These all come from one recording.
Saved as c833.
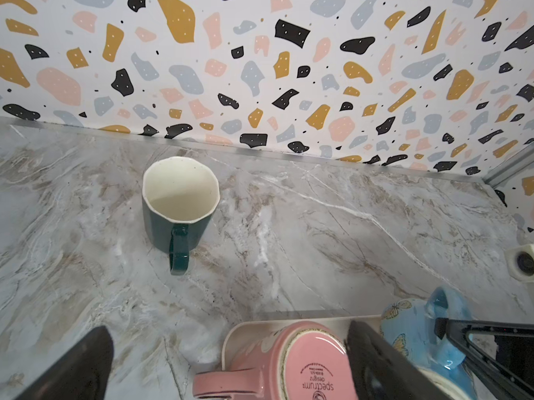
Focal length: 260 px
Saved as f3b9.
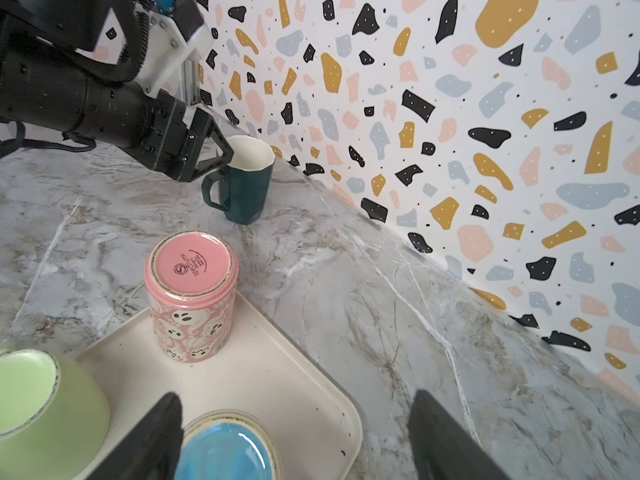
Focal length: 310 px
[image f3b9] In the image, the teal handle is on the left.
